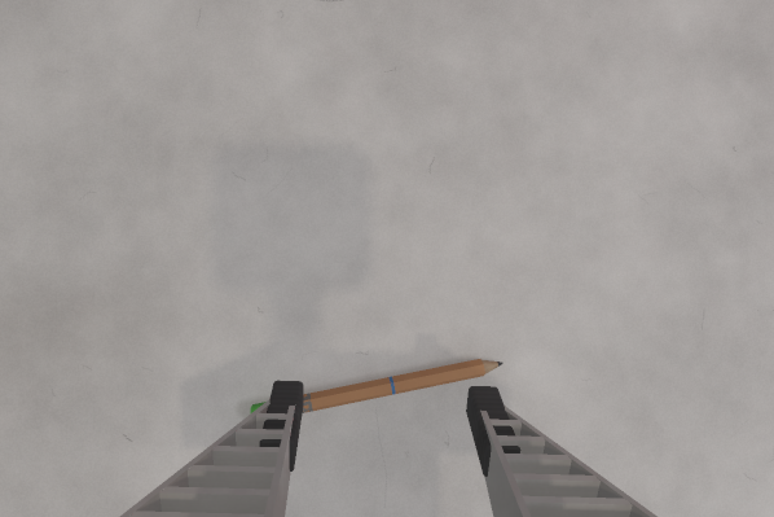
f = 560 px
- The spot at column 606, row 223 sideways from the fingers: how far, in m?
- right: 0.110m
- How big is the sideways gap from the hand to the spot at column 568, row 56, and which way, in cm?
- right: 9.4cm
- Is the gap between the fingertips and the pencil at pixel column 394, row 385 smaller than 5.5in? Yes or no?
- yes
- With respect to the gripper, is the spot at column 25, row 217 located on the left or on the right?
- left
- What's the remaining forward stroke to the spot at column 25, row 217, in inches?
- 4.0in
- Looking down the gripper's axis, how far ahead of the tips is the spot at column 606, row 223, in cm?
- 12.2cm
